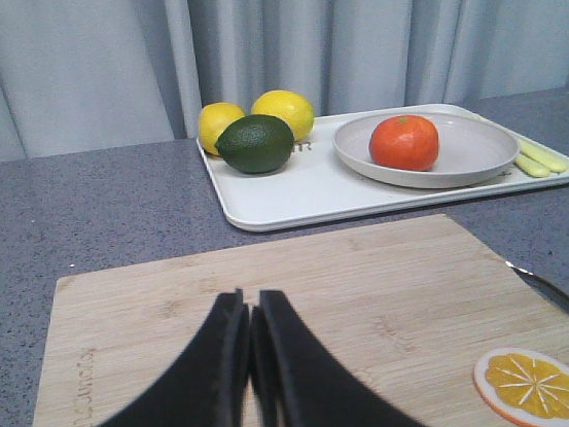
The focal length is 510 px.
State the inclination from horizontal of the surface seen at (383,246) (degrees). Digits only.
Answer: 1
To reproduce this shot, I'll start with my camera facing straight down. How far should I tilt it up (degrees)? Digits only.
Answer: 61
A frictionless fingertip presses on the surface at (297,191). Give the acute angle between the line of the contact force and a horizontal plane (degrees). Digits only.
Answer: 90
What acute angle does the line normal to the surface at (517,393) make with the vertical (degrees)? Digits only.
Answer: 1
